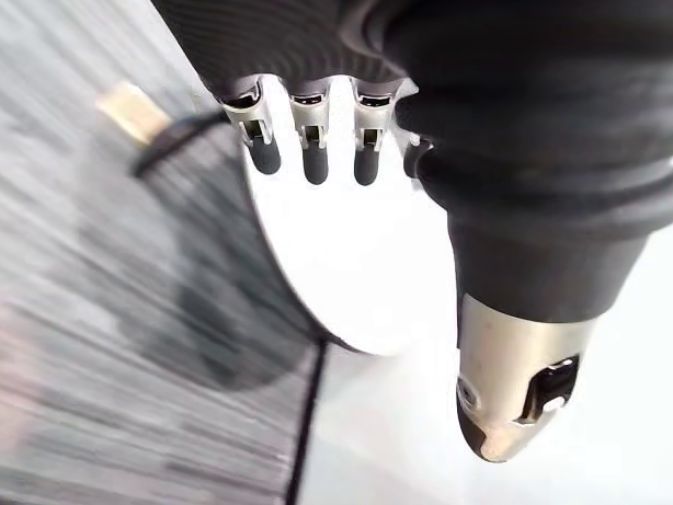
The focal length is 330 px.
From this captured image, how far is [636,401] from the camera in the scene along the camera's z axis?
0.54 m

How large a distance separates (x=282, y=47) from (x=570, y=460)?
2.485 ft

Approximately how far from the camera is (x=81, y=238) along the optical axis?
0.67m

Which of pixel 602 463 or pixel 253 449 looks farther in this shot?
pixel 253 449

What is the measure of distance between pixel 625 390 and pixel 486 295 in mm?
724

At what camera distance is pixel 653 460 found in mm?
493

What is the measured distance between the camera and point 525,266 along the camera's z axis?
6.0cm

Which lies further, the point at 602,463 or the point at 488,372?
the point at 602,463

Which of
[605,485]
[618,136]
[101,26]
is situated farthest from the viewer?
[101,26]

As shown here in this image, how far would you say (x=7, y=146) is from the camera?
0.60m

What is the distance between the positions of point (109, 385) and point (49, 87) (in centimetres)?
58.9

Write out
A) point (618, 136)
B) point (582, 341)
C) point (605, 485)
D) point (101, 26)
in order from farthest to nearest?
point (101, 26), point (605, 485), point (582, 341), point (618, 136)

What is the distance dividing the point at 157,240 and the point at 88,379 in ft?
1.00

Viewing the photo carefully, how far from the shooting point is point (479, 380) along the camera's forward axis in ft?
0.26

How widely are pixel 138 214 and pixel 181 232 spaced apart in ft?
0.31

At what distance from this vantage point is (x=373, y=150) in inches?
6.80

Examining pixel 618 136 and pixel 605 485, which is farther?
pixel 605 485

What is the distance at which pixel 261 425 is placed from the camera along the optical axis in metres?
0.87

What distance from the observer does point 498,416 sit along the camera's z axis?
79mm

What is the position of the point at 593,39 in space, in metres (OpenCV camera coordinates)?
(0.033, -0.027, 0.042)

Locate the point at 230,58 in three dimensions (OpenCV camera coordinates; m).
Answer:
(-0.026, -0.048, 0.085)

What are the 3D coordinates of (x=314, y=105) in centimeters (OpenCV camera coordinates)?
(-1.0, -6.6, 15.2)

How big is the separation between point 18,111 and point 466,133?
0.85m
